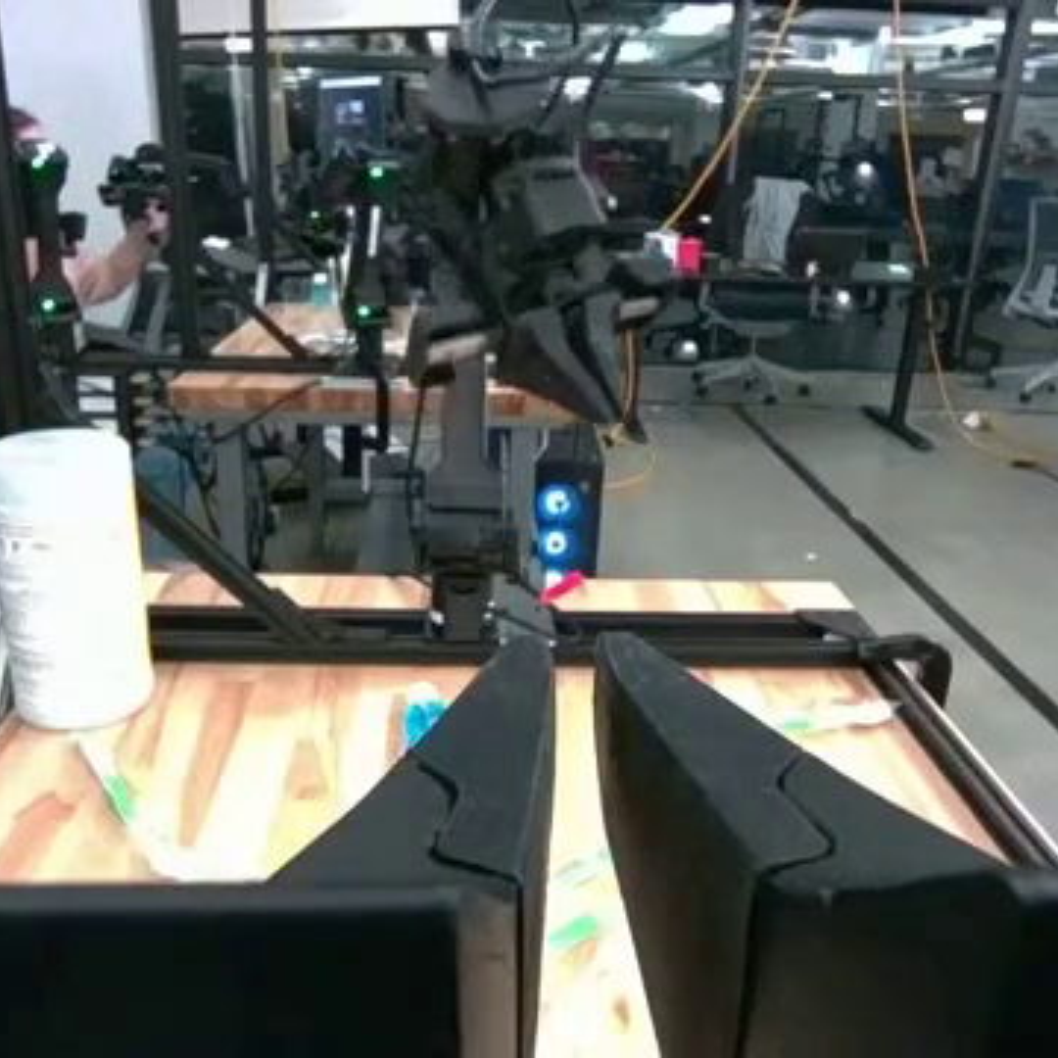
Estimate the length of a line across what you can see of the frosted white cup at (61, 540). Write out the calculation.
Physical size ≈ 22.6 cm
Edge pixels: (49, 429), (82, 726)
Size in pixels = sqrt((82 - 49)^2 + (726 - 429)^2) = 299 px
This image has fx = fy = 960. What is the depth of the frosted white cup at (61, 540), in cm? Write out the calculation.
Distance from the camera = focal length * physical size / size in pixels = 960 * 22.6 / 299 = 72.6 cm
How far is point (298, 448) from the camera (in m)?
2.933
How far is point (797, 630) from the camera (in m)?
0.891
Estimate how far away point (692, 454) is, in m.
4.002
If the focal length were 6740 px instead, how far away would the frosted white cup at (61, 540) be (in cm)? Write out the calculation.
Distance from the camera = focal length * physical size / size in pixels = 6740 * 22.6 / 299 = 509.4 cm
